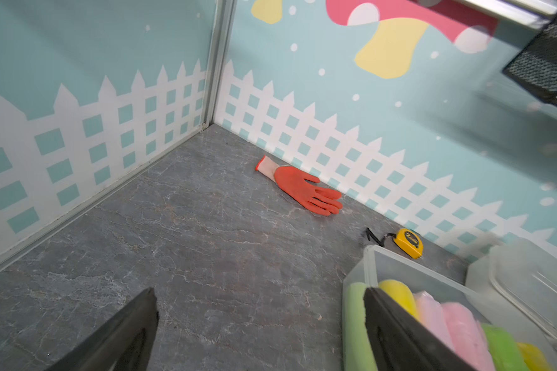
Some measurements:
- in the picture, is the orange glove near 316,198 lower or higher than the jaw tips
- Higher
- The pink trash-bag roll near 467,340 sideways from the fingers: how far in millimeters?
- 265mm to the right
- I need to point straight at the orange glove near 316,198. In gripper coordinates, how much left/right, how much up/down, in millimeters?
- 141mm to the right; 169mm down
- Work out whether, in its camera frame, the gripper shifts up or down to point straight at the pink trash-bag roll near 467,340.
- Down
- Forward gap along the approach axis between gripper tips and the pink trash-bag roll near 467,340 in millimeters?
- 90mm
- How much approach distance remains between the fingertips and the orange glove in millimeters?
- 371mm
